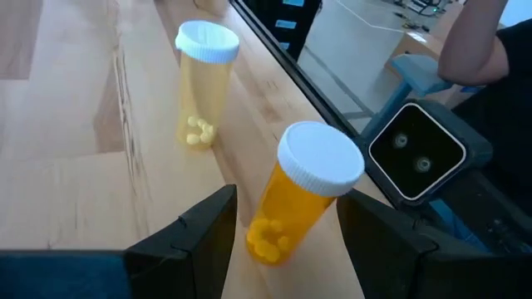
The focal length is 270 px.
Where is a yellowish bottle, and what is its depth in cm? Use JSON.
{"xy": [208, 42], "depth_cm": 11.4}
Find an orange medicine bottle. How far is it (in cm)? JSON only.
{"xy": [318, 169], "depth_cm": 7.3}
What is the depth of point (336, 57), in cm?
274.9
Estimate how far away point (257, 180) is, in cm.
14.8
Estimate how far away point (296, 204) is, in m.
0.08
